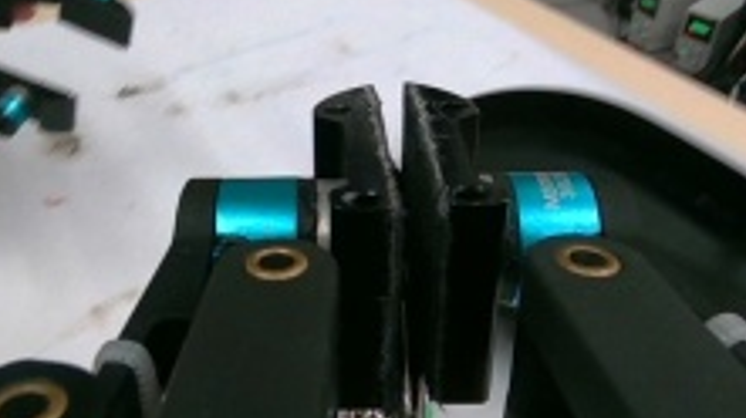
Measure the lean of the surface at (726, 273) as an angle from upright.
Around 88°
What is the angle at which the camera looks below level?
Around 42°
